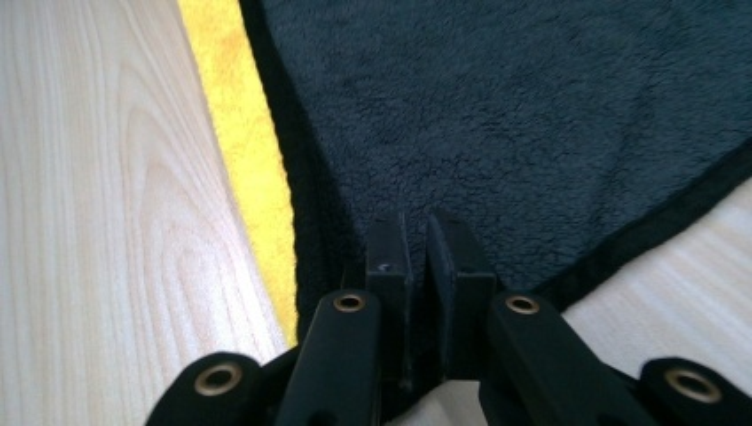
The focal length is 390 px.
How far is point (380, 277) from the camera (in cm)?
7.3
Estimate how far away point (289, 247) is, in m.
0.113
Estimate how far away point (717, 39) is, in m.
0.152
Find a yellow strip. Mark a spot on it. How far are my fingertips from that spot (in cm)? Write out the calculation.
Where the fingertips would meet: pixel (405, 235), depth ≈ 11.2 cm
Yellow strip: pixel (211, 18), depth ≈ 19.8 cm
Ahead = object depth - fingertip depth = 19.8 - 11.2 = 8.6 cm
Right of the fingertips ≈ -9.3 cm
Down from the fingertips ≈ -10.7 cm
Total distance = sqrt(ahead^2 + right^2 + down^2) = sqrt(8.6^2 + (-9.3)^2 + (-10.7)^2) = 16.6 cm
